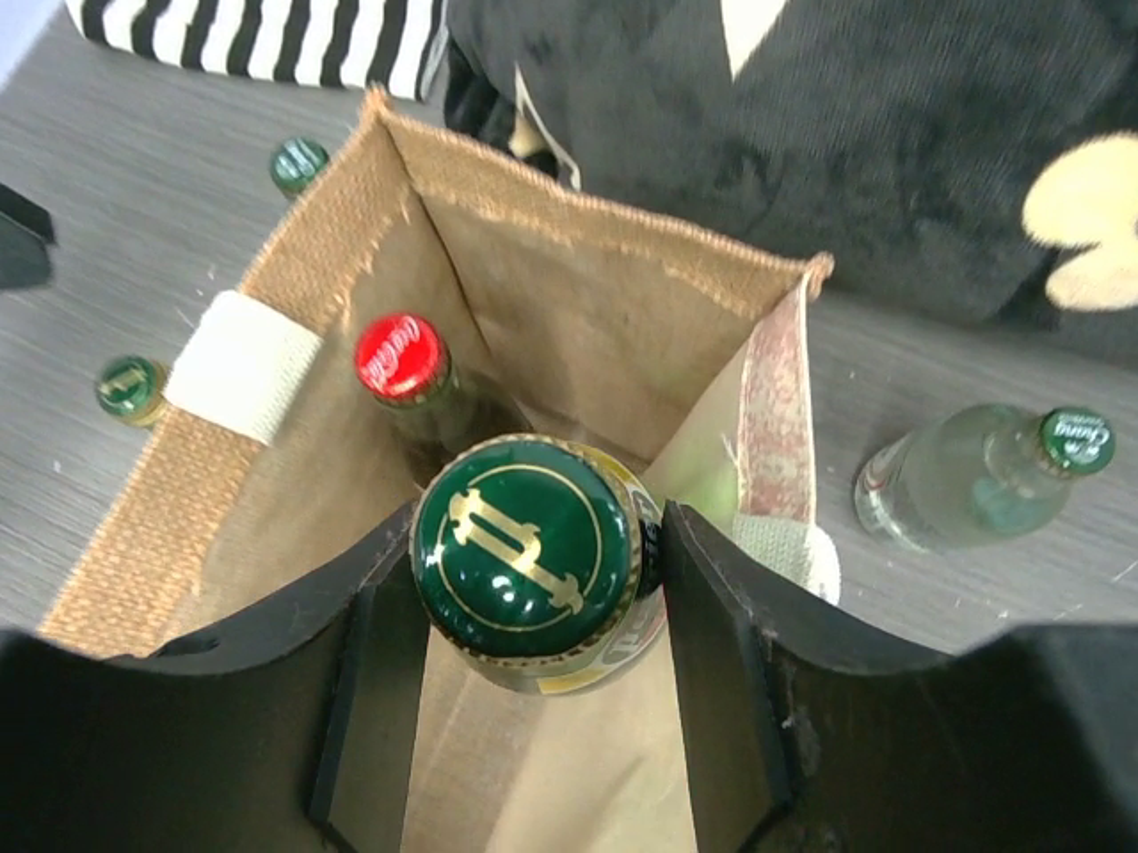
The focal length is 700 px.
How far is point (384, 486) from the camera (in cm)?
31.1
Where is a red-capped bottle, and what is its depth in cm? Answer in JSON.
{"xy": [445, 409], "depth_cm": 23.2}
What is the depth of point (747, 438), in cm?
20.7
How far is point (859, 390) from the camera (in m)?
0.441
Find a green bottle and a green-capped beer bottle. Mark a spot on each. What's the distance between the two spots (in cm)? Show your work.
Green bottle: pixel (985, 475), depth ≈ 29.3 cm
Green-capped beer bottle: pixel (536, 532), depth ≈ 11.4 cm
Offset across the image ≈ 18.4 cm
Depth offset = 29.3 − 11.4 = 17.9 cm
Straight-line distance = √(offset across the image² + depth offset²) = √(18.4² + 17.9²) = 25.7 cm
